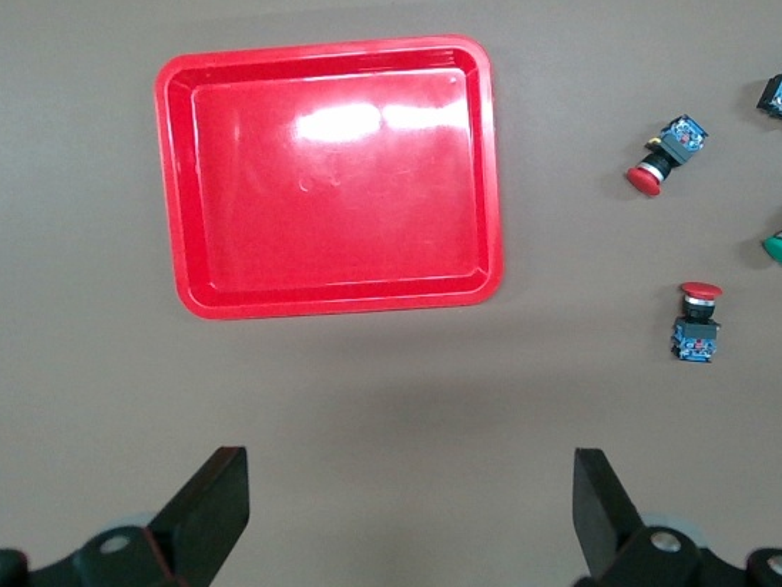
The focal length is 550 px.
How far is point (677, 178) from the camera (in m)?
0.568
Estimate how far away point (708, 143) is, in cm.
56.4
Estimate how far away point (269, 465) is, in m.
0.603
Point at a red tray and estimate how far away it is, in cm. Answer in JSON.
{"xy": [331, 170], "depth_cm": 56.9}
